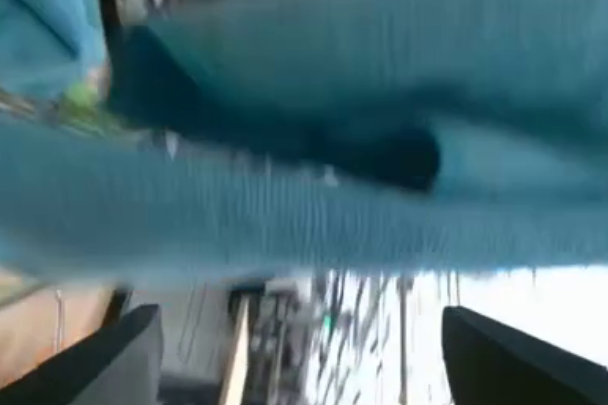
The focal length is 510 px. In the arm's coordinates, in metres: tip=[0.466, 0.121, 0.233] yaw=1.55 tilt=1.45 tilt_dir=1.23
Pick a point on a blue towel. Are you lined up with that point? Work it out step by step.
Blue towel: at (2, 3)
Where the gripper would land if it went straight down: left of the image
Offset right in the image ≈ 0.180 m
Offset up in the image ≈ 0.013 m
Image right, in the arm's axes = (cos(yaw), sin(yaw)) = (cos(1.55), sin(1.55)) = (0.021, 1.000)
Image up, in the arm's axes = (-sin(yaw), cos(yaw)) = (-1.000, 0.021)
Move = offset right × image right + offset up × image up = 0.180 × (0.021, 1.000) + 0.013 × (-1.000, 0.021) = (-0.009, 0.180) m
Target = tip + move = (0.466, 0.121) + (-0.009, 0.180) = (0.457, 0.301) m
Distance to move = √((-0.009)² + 0.180²) = 0.180 m
Lined up (within 0.02 m)? 0.180 ≥ 0.02, so no
